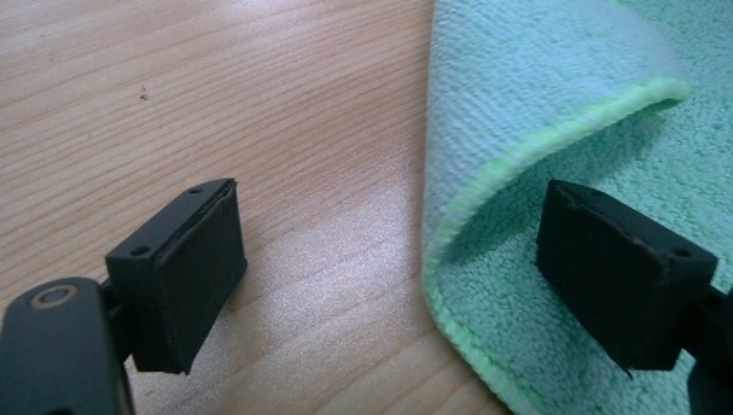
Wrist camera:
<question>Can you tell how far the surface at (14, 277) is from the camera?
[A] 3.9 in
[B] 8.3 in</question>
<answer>A</answer>
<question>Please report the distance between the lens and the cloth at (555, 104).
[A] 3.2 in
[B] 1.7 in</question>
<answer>A</answer>
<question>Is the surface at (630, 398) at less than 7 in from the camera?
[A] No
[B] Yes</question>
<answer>B</answer>
